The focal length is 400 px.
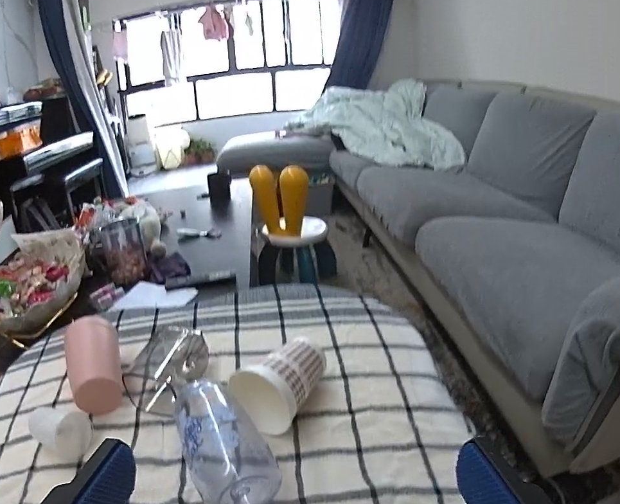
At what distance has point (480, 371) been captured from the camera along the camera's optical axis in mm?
863

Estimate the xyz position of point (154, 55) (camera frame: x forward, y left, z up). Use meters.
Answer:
(3.979, 1.737, 2.377)

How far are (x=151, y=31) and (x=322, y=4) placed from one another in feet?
6.513

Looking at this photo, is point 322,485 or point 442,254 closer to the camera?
point 322,485

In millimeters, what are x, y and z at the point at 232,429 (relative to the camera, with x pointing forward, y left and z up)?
(284, 61, -137)

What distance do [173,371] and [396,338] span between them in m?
0.278

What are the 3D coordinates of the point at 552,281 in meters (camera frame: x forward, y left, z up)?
(0.776, -0.548, -0.042)

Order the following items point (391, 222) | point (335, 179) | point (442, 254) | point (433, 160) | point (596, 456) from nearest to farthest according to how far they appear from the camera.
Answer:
point (596, 456) < point (442, 254) < point (391, 222) < point (433, 160) < point (335, 179)

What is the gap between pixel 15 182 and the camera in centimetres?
192.4

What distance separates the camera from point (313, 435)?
1.158ft

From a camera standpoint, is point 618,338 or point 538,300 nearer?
point 618,338

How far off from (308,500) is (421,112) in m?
2.611

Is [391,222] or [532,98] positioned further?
[532,98]

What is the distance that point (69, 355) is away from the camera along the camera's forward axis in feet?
1.285

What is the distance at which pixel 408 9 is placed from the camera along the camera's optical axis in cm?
302.1

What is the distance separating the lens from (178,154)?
4.602 metres

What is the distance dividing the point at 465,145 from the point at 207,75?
3.491 meters

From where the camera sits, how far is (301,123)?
2.899m

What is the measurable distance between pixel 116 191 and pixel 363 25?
2566mm

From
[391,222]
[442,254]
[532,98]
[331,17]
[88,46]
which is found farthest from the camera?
[331,17]

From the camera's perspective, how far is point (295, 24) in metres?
4.242

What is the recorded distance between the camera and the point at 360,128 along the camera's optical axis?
2.332 meters

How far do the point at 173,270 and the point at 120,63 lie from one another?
4168mm
